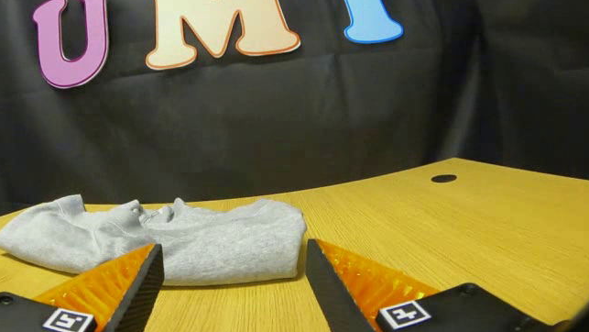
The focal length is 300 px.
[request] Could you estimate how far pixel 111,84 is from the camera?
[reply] 57.0 centimetres
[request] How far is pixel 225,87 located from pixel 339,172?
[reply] 35.5 centimetres
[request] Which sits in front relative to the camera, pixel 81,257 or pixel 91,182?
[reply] pixel 81,257
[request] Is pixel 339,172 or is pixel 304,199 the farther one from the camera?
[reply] pixel 339,172
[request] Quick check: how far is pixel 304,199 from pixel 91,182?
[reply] 53.9 centimetres
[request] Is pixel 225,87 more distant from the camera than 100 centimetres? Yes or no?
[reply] no
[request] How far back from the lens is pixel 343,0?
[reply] 65.1 centimetres
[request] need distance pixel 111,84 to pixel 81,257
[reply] 48.3 centimetres
